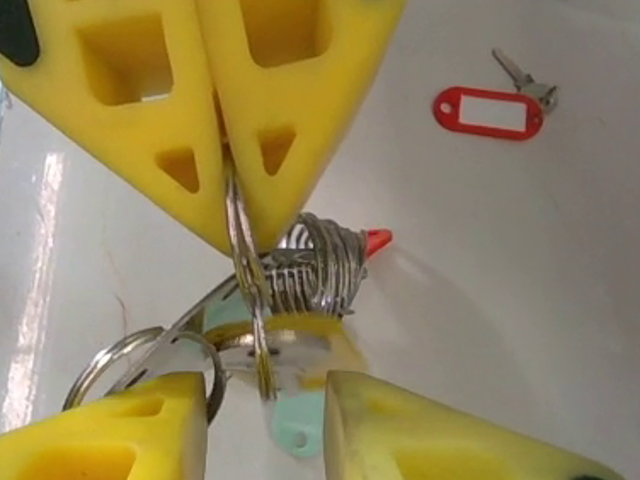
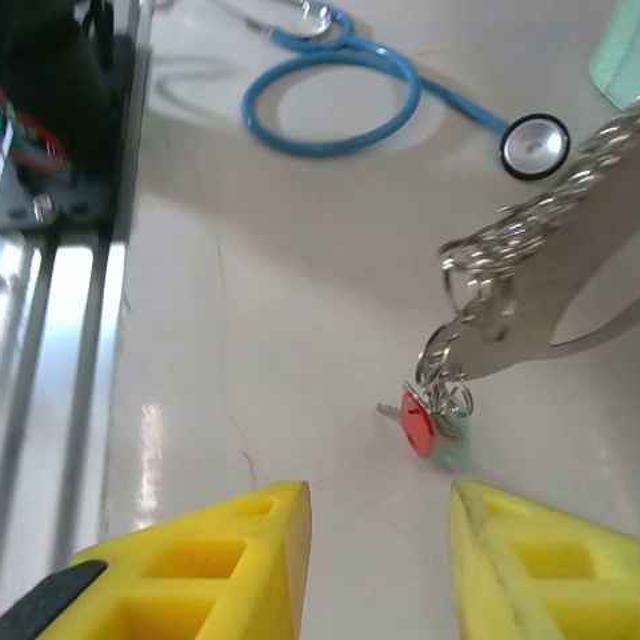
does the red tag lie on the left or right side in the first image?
right

